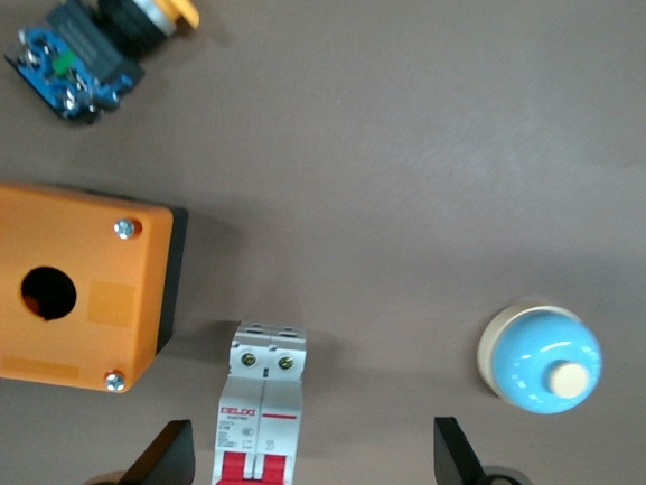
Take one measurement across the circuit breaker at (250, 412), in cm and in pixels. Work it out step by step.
Real size ≈ 3.5 cm
Endpoints: (219, 409), (301, 418)
Size in pixels = √((301 - 219)² + (418 - 409)²) = 82 px
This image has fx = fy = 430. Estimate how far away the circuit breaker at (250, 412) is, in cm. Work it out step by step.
Depth = focal length · real size / size in pixels = 430 · 3.5 / 82 = 18.4 cm
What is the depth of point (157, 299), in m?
0.20
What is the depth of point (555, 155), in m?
0.24
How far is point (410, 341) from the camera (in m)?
0.25
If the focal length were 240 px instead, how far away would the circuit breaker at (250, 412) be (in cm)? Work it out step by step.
Depth = focal length · real size / size in pixels = 240 · 3.5 / 82 = 10.2 cm
